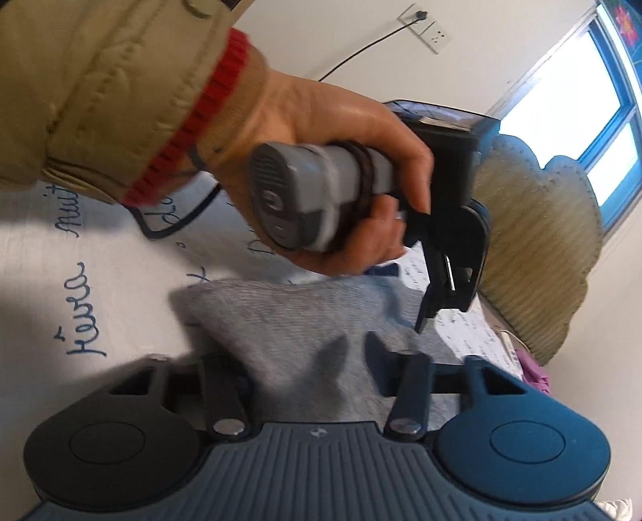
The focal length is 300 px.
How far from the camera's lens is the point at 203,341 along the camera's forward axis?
120mm

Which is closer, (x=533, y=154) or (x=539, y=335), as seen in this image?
(x=533, y=154)

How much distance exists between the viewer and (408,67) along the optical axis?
28.86 inches

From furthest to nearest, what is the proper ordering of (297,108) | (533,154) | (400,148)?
1. (533,154)
2. (400,148)
3. (297,108)

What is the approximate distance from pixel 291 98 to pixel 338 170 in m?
0.038

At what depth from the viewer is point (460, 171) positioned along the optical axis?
15.1 centimetres

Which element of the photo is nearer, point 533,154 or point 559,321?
point 533,154

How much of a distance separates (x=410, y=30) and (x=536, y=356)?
1.932 m

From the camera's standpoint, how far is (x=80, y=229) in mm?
104

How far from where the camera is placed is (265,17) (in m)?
0.626

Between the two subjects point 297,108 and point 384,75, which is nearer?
point 297,108

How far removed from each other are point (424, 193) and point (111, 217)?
157mm

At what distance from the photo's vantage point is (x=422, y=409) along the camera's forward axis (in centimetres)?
6.2

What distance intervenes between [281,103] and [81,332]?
11.8cm

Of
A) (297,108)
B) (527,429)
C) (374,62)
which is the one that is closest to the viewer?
(527,429)

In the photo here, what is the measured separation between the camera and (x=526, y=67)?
69.1cm

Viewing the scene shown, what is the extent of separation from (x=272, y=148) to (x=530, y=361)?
3.783 ft

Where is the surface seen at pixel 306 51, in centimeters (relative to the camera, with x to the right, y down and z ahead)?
(-3.0, -61.9, 70.0)

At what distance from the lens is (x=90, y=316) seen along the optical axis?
0.088m

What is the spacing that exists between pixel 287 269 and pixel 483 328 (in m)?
0.529

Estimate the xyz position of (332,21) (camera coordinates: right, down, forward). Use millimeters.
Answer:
(44, -705, 645)

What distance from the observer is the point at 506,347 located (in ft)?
2.655

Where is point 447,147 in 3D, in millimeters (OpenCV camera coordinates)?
(71, -66, 144)
